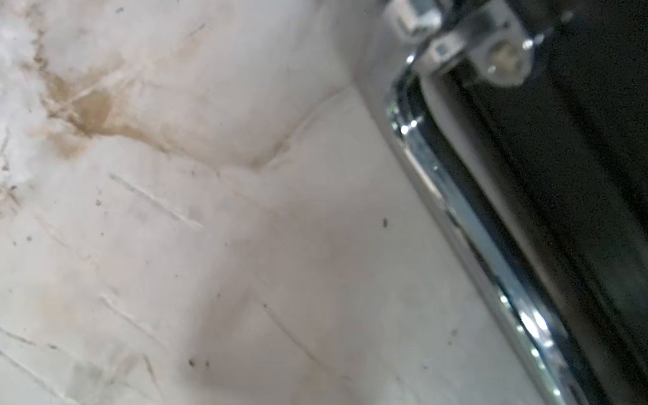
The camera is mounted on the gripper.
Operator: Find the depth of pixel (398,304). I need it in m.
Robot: 0.110 m
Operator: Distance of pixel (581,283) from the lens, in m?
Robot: 0.101 m
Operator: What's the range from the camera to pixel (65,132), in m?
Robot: 0.103 m
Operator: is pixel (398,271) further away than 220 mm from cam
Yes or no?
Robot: no
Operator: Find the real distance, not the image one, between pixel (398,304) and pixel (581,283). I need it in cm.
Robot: 3.7 cm
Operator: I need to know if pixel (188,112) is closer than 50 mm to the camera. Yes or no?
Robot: no
